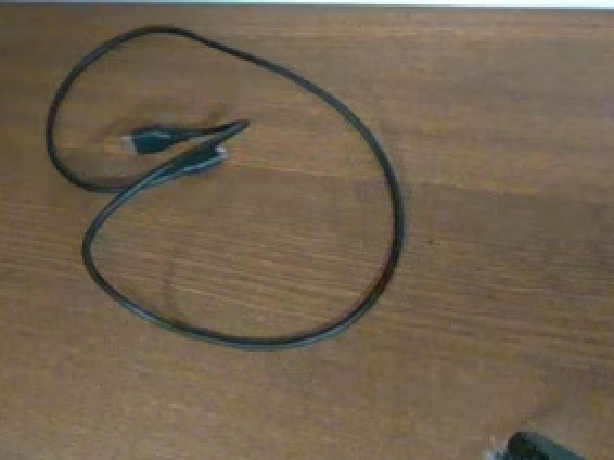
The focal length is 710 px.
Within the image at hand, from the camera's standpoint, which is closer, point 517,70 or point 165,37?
point 517,70

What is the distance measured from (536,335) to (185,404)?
221 mm

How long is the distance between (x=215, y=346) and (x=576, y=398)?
0.216 m

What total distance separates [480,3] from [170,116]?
245mm

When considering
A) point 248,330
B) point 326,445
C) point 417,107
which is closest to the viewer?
point 326,445

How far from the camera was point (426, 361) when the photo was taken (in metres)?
0.453

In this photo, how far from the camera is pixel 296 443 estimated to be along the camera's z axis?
444 mm

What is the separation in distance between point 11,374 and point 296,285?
0.706 feet

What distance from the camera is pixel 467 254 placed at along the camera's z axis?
0.475 m

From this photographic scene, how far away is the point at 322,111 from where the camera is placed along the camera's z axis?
0.530 meters

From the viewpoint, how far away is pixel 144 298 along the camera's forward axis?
493 mm

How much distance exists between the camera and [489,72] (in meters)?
0.523

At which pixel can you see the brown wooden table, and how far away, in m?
(608, 194), 0.478 m

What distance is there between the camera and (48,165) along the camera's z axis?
54.8 cm

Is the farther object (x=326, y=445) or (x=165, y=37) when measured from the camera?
(x=165, y=37)

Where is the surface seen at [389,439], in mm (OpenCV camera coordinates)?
(47, 125, 438)

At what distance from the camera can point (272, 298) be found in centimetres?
48.1

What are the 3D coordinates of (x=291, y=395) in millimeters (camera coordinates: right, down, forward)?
(-11, 105, 455)
